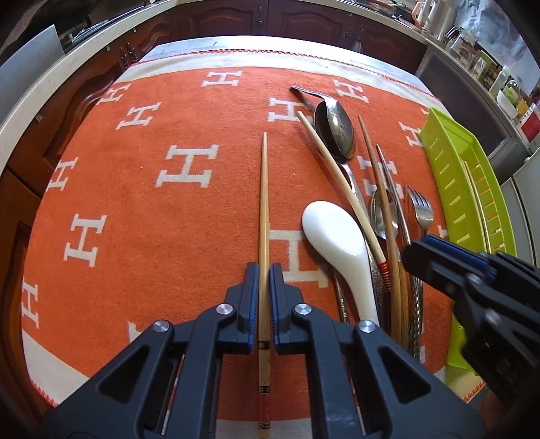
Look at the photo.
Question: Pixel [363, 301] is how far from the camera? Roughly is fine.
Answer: 4 in

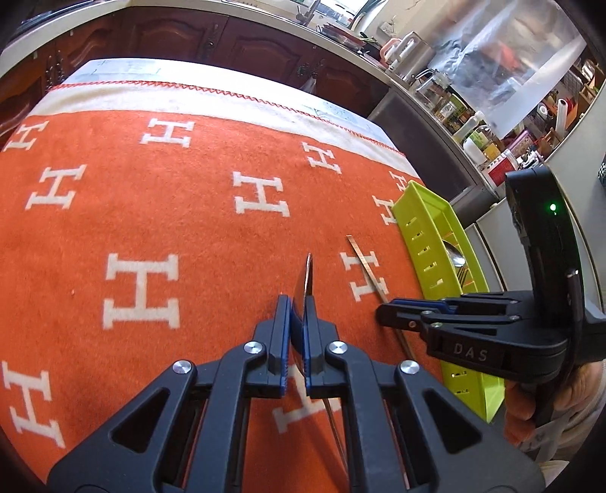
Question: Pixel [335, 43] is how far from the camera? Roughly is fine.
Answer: 26 in

